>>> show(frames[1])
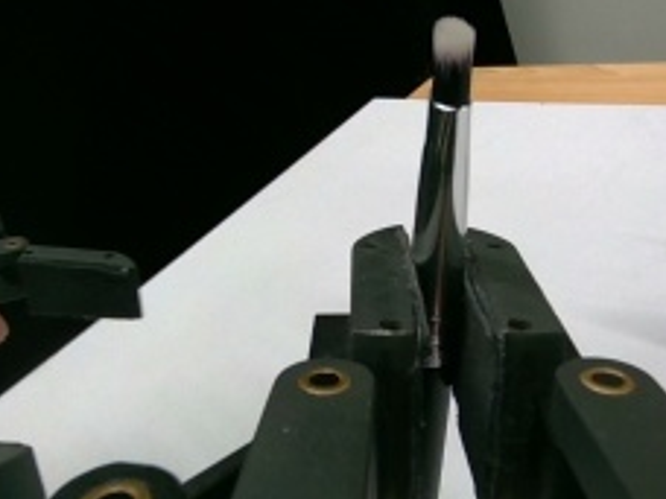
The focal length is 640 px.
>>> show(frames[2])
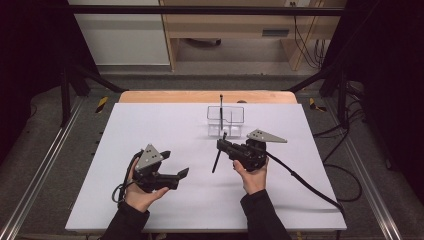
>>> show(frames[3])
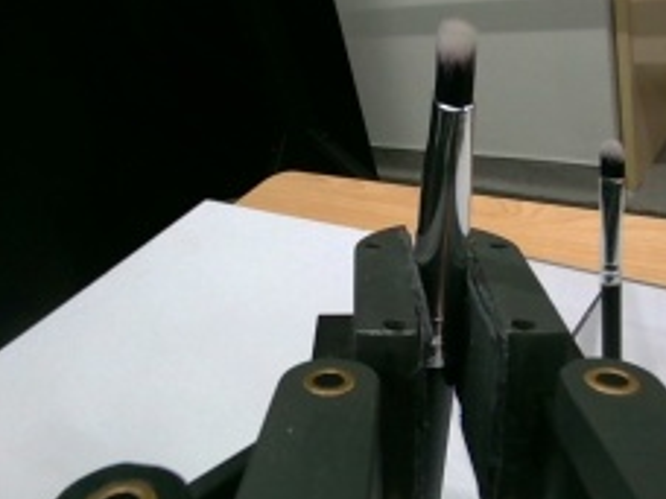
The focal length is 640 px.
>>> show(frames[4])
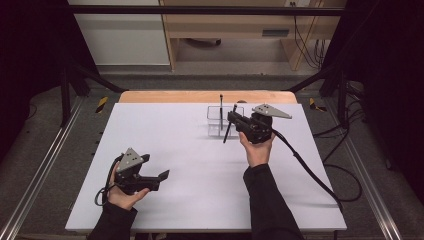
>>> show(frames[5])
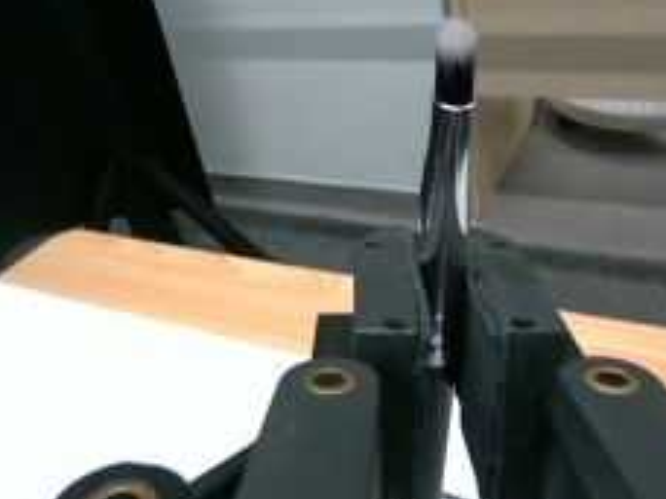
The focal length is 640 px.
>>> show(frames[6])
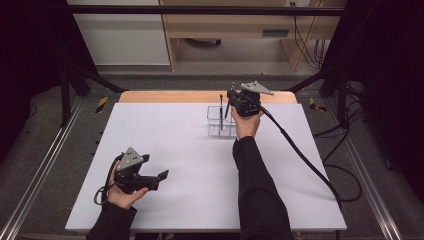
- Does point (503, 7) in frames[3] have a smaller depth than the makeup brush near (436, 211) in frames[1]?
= no
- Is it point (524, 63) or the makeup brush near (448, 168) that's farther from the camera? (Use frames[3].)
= point (524, 63)
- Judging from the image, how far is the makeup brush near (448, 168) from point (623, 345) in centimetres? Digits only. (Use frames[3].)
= 18.5
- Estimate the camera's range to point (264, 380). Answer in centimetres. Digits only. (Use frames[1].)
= 36.9
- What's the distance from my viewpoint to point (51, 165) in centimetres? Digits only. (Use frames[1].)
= 118.2
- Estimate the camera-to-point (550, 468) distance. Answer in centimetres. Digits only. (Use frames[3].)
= 7.5
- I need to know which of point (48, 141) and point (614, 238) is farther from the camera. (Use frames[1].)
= point (48, 141)
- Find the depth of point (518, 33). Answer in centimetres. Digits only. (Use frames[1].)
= 172.6
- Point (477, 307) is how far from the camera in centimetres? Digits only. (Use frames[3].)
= 8.6
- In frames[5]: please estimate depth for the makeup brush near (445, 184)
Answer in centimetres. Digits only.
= 9.0
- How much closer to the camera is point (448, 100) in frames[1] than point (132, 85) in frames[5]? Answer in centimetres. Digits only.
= 135.6
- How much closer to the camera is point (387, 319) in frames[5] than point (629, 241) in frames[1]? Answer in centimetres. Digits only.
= 24.3
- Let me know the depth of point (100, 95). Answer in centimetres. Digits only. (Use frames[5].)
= 140.9
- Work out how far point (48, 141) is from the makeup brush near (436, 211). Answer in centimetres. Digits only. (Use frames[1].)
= 121.8
